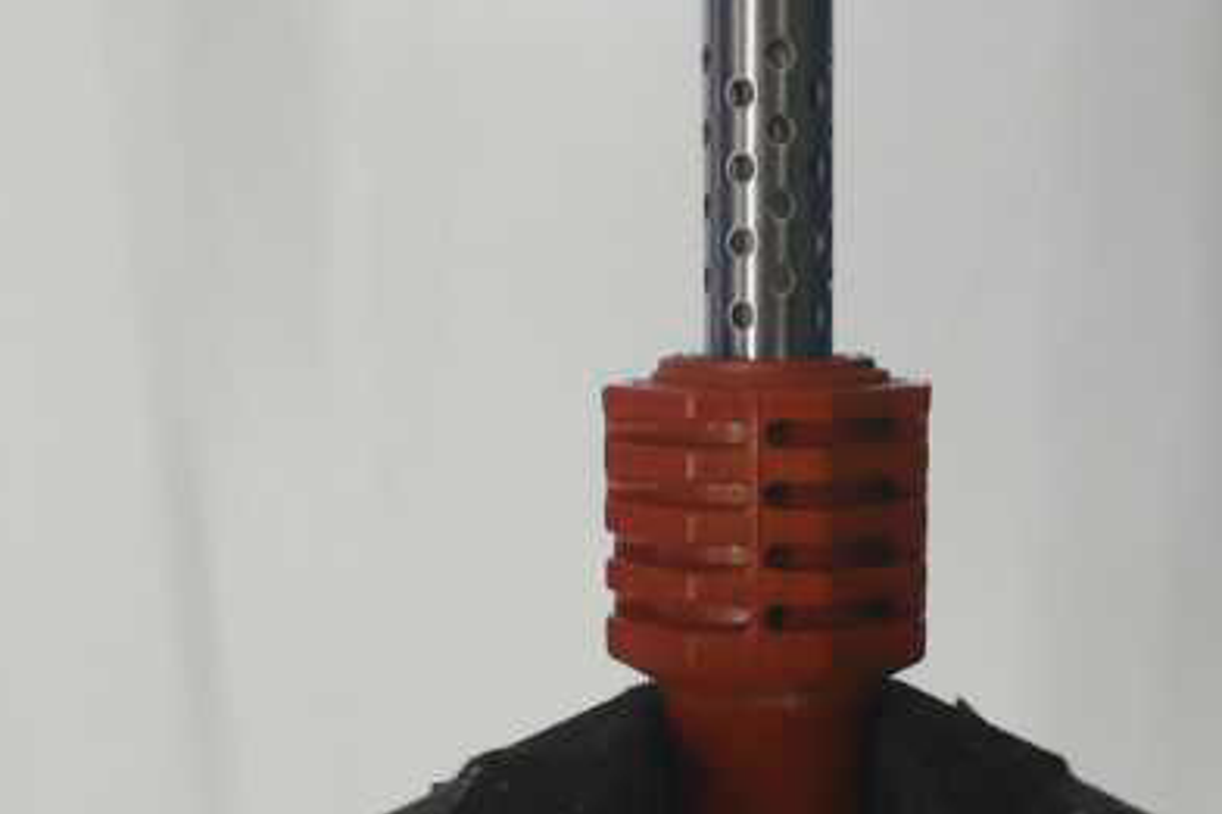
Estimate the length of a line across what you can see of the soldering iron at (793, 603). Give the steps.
Real span ≈ 2.4 cm
Edge pixels: (612, 603), (924, 603)
Span in pixels = 924 - 612 = 312 px
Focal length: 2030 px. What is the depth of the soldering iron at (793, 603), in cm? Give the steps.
Depth = focal length * real span / span in pixels = 2030 * 2.4 / 312 = 15.6 cm
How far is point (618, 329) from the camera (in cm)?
27.1
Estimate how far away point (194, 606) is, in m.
0.278
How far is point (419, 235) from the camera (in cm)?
26.2
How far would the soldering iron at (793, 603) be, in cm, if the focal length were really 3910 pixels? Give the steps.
Depth = focal length * real span / span in pixels = 3910 * 2.4 / 312 = 30.1 cm
